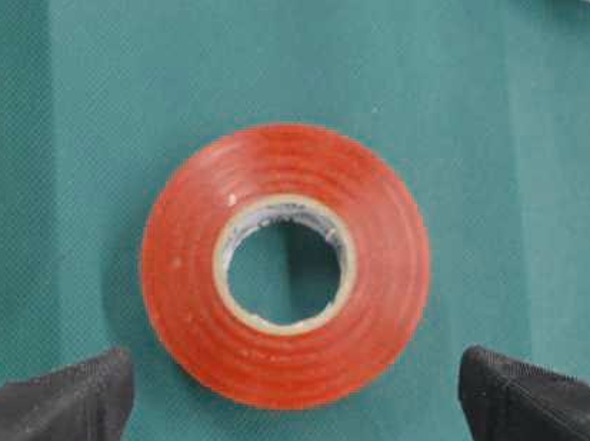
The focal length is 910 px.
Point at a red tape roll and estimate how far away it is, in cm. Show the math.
Location: (306, 176)
Edge pixels: (142, 266), (430, 266)
Size in pixels = 430 - 142 = 288 px
True size ~ 7.4 cm
Distance = focal length * true size / size in pixels = 910 * 7.4 / 288 = 23.4 cm
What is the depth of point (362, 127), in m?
0.26
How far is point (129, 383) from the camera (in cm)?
16.7
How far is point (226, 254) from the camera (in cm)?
24.1
